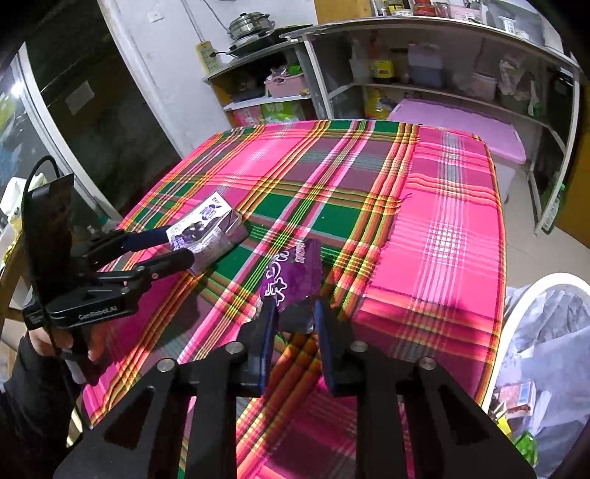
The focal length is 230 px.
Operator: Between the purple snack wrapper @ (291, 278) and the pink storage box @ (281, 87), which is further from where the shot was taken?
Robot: The pink storage box.
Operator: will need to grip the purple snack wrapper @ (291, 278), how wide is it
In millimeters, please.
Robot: 30 mm.
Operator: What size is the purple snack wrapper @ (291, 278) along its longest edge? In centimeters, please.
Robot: 4.7 cm.
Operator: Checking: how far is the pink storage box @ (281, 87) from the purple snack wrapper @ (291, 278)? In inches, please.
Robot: 40.8 in.
